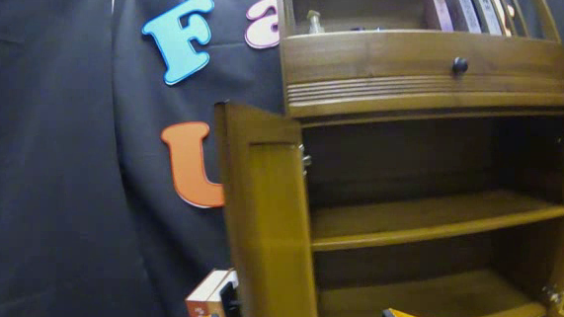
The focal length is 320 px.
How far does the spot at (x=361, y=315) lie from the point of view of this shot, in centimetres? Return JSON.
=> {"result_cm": 62.5}
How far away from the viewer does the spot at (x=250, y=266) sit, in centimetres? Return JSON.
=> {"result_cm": 21.8}
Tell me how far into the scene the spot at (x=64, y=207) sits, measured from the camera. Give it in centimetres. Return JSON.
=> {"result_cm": 64.7}
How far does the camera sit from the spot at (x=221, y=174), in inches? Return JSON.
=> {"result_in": 8.3}
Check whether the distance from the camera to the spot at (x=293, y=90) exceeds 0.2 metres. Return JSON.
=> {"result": true}
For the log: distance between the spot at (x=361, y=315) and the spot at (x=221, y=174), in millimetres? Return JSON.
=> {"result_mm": 612}
